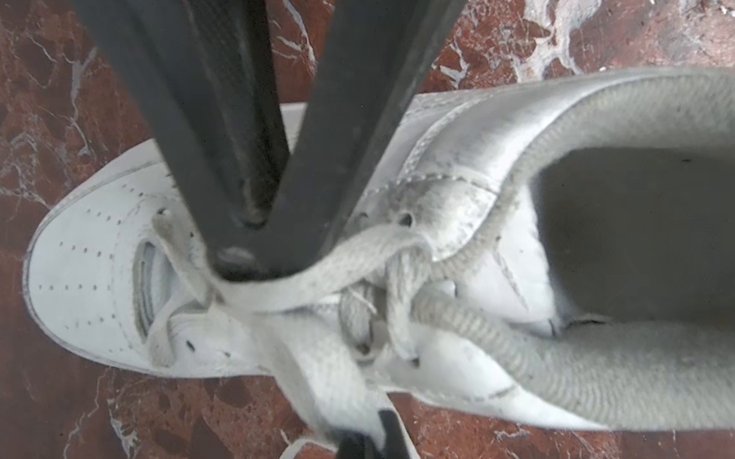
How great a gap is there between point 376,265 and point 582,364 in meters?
0.048

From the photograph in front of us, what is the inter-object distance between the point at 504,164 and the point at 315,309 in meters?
0.047

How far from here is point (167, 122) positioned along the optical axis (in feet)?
0.217

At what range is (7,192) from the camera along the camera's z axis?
0.767ft

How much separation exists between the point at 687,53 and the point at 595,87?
10.9 cm

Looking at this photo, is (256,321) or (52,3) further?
(52,3)

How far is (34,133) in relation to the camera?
22.6 centimetres

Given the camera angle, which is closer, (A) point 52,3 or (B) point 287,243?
(B) point 287,243

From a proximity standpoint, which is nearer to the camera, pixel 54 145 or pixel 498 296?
pixel 498 296

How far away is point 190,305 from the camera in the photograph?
135mm

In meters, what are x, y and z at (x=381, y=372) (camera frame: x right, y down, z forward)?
(0.003, 0.026, 0.090)

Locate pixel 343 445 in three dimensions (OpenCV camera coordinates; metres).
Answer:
(-0.004, 0.037, 0.085)

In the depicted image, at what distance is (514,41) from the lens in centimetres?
17.5

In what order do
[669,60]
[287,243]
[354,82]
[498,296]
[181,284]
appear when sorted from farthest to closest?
[669,60] → [181,284] → [498,296] → [287,243] → [354,82]

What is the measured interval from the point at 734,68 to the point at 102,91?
0.921 ft

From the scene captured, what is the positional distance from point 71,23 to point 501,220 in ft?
0.778

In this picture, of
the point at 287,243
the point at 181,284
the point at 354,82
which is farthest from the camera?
the point at 181,284

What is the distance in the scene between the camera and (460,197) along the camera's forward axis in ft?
0.290

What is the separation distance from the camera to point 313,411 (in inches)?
3.44

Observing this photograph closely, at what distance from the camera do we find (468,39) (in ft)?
0.586

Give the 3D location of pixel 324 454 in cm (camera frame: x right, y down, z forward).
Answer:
(-2.0, 9.7, 21.4)

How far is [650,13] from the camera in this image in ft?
0.538
